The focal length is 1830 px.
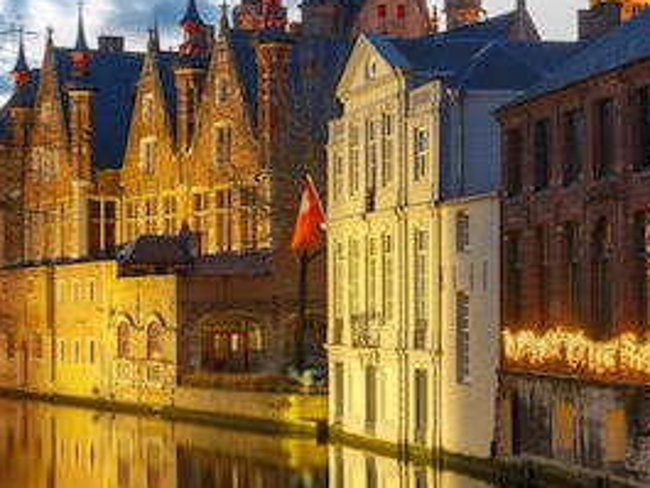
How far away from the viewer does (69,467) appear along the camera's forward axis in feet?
155

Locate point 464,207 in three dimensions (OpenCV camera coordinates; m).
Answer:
(3.39, -0.89, 44.37)

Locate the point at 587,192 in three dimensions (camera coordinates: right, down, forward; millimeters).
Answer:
(5391, -1058, 37565)

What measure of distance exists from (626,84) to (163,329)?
33.9 m

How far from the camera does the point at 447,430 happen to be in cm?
4374

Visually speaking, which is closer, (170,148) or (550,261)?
(550,261)

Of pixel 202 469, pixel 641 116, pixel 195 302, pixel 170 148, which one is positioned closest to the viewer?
pixel 641 116

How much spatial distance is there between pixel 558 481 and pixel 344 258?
17.1m

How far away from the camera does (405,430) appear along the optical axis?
46.0 m

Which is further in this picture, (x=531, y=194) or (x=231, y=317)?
(x=231, y=317)

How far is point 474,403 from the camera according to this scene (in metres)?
42.4

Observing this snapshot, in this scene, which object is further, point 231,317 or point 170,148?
point 170,148

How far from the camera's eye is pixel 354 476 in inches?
1655

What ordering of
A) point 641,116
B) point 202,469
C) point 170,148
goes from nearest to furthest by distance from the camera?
point 641,116, point 202,469, point 170,148

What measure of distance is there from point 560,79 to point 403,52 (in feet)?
32.1

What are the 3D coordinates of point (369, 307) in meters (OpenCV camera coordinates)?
(1.21, 1.75, 50.23)

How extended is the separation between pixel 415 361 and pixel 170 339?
21704 millimetres

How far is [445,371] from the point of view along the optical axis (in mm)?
44081

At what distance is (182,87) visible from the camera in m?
78.5

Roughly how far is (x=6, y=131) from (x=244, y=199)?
53.4 meters

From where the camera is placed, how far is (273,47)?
6955 cm

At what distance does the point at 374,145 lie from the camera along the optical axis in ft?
164

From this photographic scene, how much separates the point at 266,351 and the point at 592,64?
29.1m
